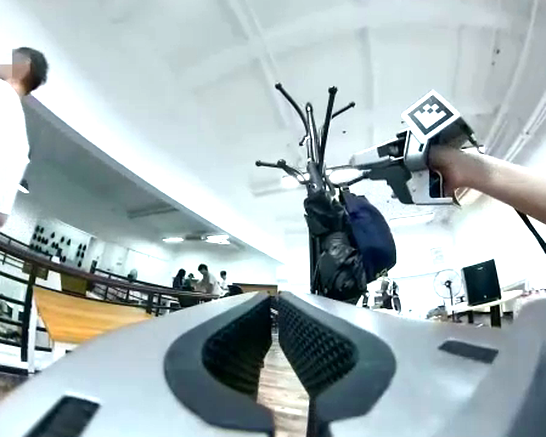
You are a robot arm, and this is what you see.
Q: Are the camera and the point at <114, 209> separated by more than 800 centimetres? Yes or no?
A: no
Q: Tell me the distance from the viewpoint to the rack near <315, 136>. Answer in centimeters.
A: 55
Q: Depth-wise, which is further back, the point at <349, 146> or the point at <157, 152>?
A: point at <349, 146>
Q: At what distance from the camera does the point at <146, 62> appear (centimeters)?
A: 173
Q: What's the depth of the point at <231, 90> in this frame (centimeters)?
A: 247
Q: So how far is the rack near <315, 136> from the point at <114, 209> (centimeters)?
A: 643
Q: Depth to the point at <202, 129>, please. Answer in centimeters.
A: 308
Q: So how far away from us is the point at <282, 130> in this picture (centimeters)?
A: 316
